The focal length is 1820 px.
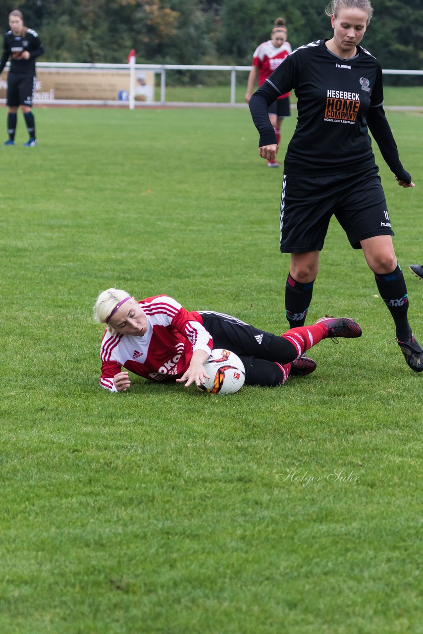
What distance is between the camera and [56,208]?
22203mm

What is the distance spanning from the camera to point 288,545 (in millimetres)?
6156

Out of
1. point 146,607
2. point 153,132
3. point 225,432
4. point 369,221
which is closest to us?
point 146,607

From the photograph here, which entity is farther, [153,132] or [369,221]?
[153,132]

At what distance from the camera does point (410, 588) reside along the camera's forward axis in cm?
563

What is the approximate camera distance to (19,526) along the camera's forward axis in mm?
6480

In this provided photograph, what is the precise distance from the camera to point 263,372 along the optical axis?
10.0 m

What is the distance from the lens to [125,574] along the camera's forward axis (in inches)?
228

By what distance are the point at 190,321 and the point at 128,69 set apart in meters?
66.1

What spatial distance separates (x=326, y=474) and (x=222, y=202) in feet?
54.8

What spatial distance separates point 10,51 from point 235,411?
26.8 meters

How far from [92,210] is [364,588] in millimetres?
16724

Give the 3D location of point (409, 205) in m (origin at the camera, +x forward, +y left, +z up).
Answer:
(23.92, -2.61, 1.47)

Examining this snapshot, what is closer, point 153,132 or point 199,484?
point 199,484

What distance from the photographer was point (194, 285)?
14.9m

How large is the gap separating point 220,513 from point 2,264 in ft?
32.0

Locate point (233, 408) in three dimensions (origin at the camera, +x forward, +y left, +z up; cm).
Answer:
(920, -11, -46)

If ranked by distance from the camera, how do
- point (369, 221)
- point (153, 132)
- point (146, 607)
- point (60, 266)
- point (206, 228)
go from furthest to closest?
point (153, 132) > point (206, 228) > point (60, 266) > point (369, 221) > point (146, 607)

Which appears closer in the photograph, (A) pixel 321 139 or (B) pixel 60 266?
(A) pixel 321 139

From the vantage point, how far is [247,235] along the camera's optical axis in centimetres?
1950

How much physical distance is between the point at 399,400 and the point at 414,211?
1368 cm

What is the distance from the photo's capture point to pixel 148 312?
965cm

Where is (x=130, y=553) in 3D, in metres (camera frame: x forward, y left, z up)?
(6.05, 0.27, -0.79)
